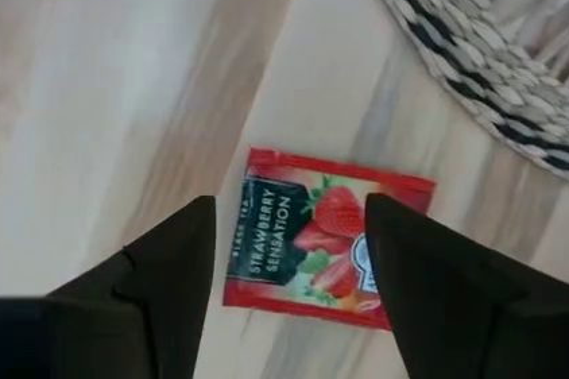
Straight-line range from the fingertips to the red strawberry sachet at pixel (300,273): 0.075 metres.
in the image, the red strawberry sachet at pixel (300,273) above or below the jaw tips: Below.
